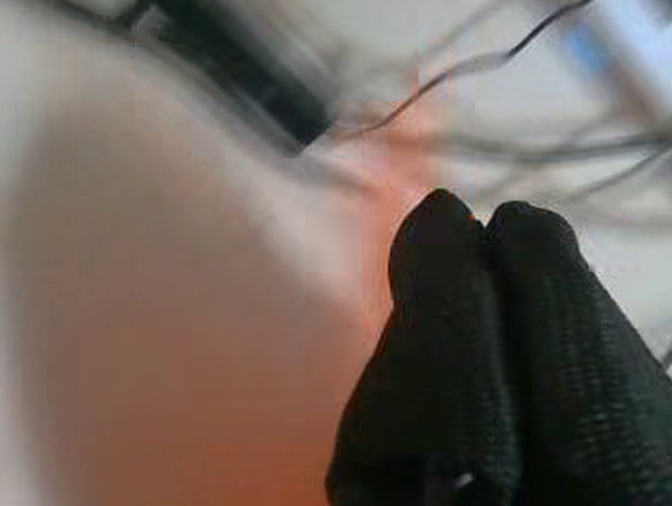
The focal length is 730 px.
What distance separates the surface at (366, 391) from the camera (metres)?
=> 0.065
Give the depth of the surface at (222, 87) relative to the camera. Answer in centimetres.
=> 39.9
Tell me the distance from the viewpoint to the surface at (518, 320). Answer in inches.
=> 2.6
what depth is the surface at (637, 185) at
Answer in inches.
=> 19.9
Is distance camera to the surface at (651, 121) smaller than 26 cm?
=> No.
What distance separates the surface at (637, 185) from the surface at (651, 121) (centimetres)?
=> 4.9
